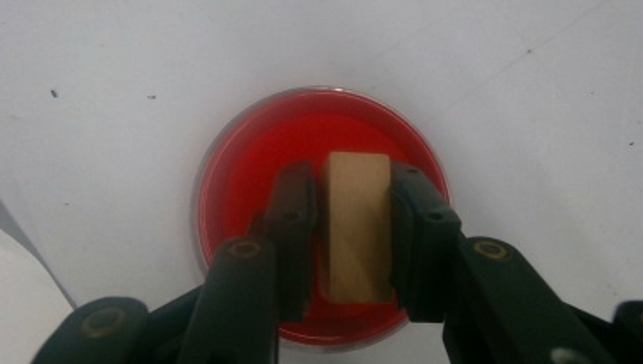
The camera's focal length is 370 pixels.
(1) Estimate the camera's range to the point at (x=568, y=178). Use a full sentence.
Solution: The camera's distance to the point at (x=568, y=178) comes out to 14.1 centimetres.
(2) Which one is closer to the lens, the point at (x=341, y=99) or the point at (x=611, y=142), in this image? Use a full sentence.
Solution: From the camera's viewpoint, the closer of the point at (x=341, y=99) and the point at (x=611, y=142) is the point at (x=341, y=99).
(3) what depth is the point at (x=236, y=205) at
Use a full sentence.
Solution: The point at (x=236, y=205) sits 11.0 centimetres from the camera.
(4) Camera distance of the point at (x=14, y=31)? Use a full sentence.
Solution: The camera is separated from the point at (x=14, y=31) by 12.3 centimetres.
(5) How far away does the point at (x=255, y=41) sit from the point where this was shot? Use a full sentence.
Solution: The point at (x=255, y=41) appears at a camera distance of 13.4 centimetres.
